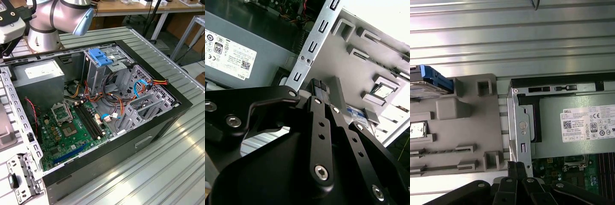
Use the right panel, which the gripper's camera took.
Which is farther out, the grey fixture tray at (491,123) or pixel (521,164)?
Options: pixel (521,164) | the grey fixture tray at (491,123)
the grey fixture tray at (491,123)
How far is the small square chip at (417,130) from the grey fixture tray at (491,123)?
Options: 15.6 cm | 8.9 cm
15.6 cm
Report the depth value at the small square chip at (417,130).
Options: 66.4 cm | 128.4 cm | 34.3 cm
34.3 cm
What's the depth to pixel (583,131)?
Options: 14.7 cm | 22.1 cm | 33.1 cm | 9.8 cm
22.1 cm
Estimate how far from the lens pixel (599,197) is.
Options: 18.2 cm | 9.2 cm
9.2 cm
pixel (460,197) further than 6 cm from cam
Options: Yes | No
Yes
